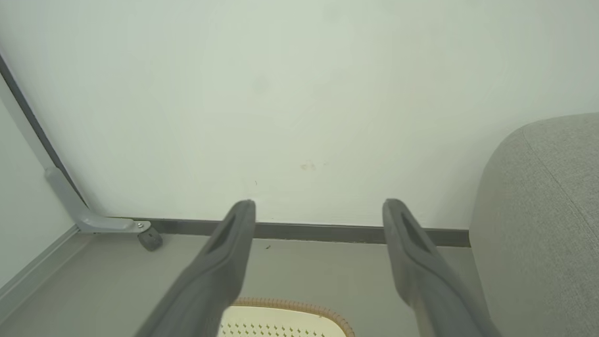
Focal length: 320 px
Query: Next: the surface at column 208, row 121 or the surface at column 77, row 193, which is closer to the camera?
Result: surface at column 208, row 121
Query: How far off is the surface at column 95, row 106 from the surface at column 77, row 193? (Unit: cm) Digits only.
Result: 28.3
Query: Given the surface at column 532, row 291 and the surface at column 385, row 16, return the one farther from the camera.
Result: surface at column 385, row 16
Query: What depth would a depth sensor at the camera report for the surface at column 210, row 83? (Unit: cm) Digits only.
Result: 65.2
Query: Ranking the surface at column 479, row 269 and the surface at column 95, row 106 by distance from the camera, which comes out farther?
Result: surface at column 95, row 106
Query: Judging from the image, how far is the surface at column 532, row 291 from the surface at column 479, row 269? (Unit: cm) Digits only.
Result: 18.7
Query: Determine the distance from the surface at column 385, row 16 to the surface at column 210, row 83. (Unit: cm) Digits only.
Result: 34.2
